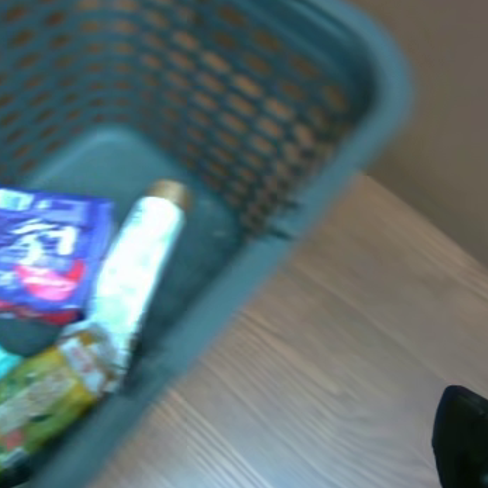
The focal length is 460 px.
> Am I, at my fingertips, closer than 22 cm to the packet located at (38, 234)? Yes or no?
no
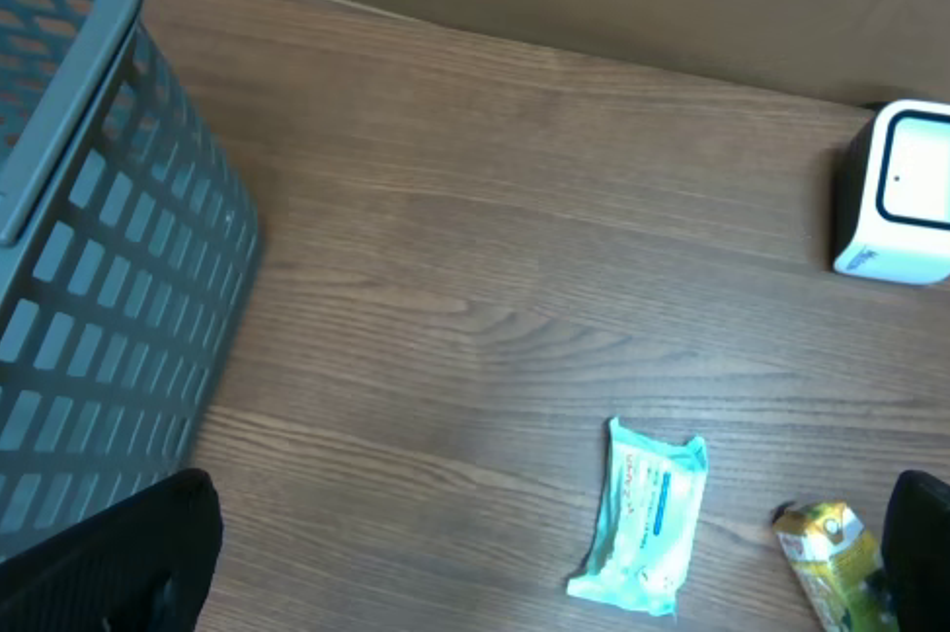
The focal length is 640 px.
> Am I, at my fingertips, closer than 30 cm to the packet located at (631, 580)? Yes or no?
no
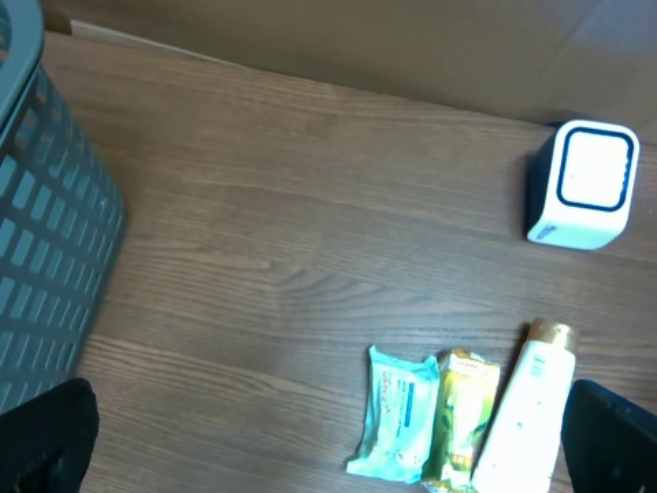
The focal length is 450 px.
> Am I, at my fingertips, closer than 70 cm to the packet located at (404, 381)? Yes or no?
yes
